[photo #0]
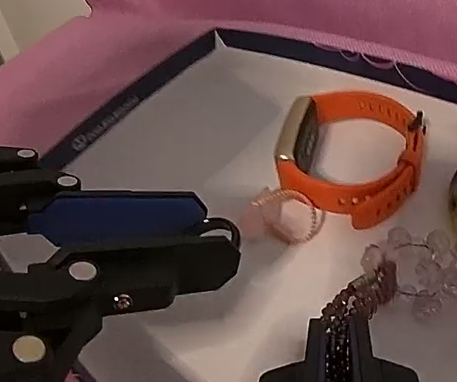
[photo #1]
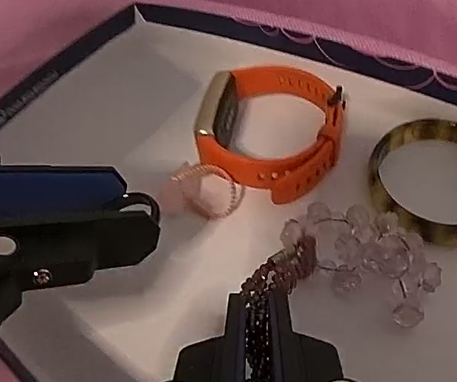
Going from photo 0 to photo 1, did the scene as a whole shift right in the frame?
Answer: no
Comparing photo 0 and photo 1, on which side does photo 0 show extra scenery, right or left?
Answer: left
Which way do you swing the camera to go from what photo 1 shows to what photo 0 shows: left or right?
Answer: left
